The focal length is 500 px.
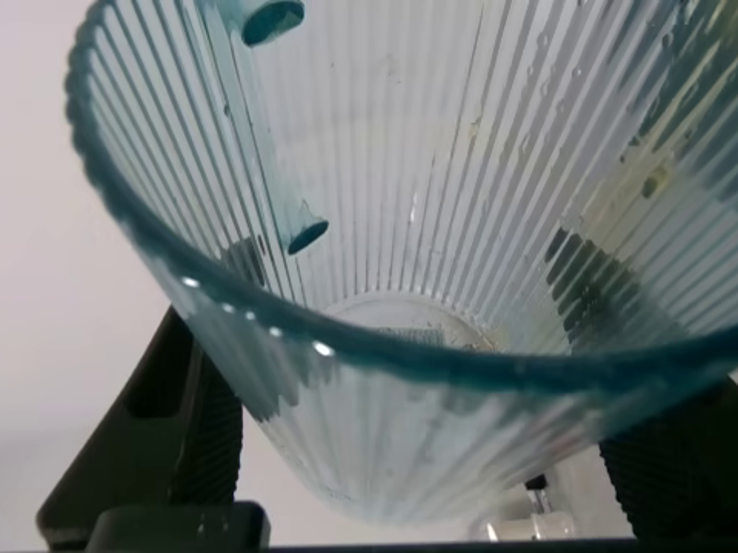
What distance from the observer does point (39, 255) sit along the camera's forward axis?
0.459 metres

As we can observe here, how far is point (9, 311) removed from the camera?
494 millimetres

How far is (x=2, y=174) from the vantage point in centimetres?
41.0

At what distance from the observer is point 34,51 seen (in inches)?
14.11

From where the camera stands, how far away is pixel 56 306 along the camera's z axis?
49.4cm

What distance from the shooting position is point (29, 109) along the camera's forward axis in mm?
382

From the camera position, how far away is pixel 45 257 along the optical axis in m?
0.461

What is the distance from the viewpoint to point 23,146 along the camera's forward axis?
399mm
